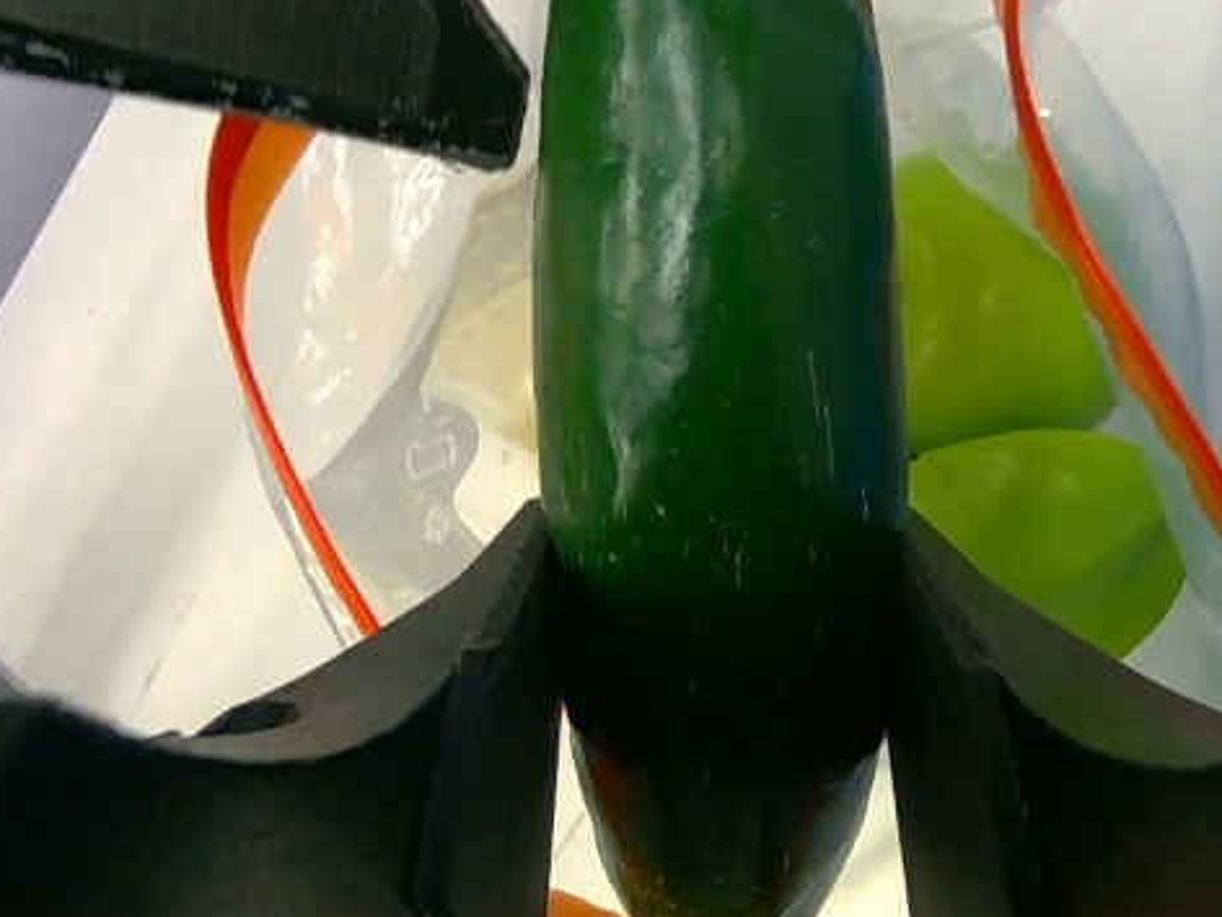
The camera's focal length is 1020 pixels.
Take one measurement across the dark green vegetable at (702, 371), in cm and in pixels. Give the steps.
Actual span ~ 4.1 cm
Endpoints: (533, 378), (898, 364)
Apparent span = sqrt((898 - 533)**2 + (378 - 364)**2) = 365 px
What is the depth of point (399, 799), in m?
0.07
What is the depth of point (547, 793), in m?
0.12
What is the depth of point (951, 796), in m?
0.10
